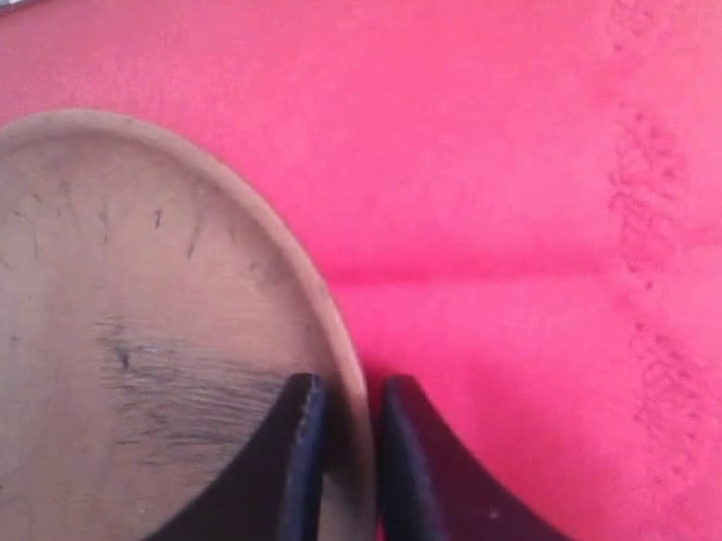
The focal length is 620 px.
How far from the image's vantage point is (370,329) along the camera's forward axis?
0.411ft

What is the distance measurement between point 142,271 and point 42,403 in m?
0.040

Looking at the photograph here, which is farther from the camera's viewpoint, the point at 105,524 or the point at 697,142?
the point at 105,524

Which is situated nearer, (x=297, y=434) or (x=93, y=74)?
(x=297, y=434)

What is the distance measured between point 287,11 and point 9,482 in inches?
4.87

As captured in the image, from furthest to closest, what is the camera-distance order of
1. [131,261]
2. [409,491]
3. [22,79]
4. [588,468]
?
[22,79]
[131,261]
[588,468]
[409,491]

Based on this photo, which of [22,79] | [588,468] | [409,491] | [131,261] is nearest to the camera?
[409,491]

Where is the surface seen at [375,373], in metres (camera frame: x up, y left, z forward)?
(-0.021, -0.003, 0.126)

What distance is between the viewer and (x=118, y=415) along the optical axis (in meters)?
0.138

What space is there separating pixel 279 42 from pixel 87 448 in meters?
0.099

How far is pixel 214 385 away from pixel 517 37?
0.090 metres

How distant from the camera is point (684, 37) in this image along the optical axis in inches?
3.87

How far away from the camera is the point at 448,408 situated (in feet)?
0.397

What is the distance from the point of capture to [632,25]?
0.101m

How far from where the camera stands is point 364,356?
0.127m

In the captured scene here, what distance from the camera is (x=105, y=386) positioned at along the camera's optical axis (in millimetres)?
139

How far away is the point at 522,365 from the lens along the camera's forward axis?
0.115 metres

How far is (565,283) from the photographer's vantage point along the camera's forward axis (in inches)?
4.34

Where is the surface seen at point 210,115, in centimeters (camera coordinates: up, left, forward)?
(3.4, 3.3, 13.4)

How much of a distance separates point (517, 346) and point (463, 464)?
0.035 m

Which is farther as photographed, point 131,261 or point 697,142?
point 131,261

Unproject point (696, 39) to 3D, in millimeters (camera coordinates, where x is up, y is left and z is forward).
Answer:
(36, -52, 98)
